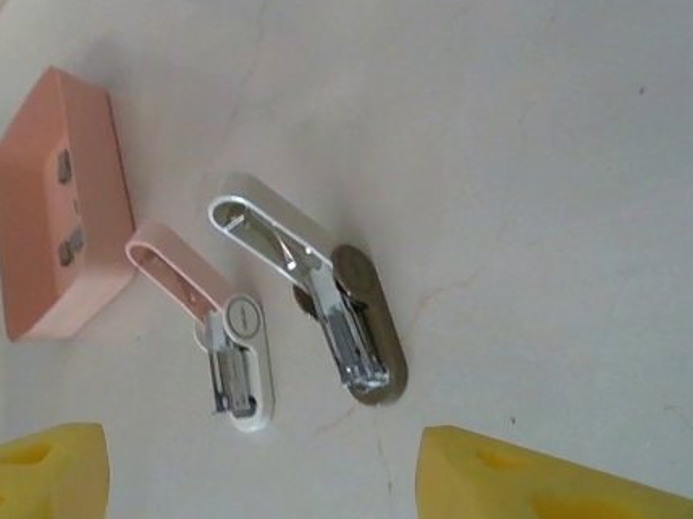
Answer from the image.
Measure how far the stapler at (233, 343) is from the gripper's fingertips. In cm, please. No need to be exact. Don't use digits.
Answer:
Twenty-two centimetres.
